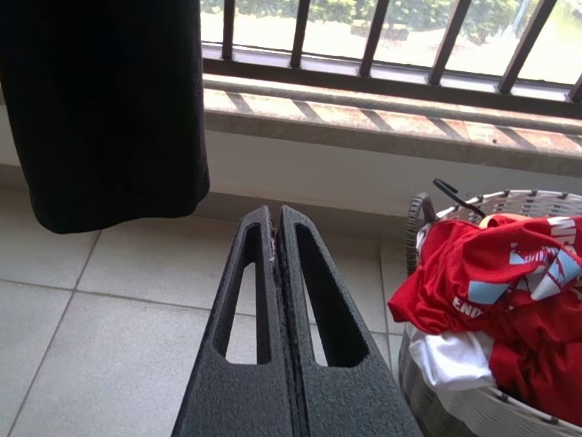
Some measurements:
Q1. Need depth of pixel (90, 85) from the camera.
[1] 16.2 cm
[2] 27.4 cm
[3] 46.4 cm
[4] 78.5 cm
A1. [2] 27.4 cm

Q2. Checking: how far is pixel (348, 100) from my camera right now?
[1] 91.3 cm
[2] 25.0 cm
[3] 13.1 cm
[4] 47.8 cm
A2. [1] 91.3 cm

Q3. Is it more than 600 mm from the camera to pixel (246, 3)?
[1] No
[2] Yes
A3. [2] Yes

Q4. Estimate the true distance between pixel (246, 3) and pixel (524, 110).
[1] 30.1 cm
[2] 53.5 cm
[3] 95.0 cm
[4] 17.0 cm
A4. [2] 53.5 cm

